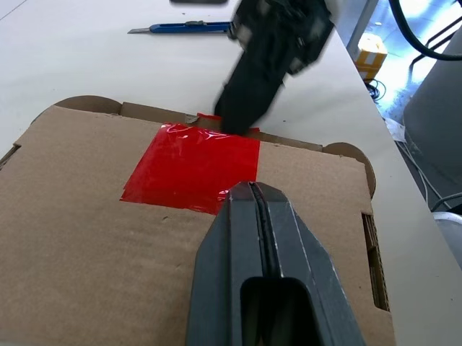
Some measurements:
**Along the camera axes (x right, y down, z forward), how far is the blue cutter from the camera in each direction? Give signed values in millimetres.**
(-40, -173, 327)

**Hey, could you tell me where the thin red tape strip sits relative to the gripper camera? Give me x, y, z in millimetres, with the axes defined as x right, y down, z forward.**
(-17, -2, 114)

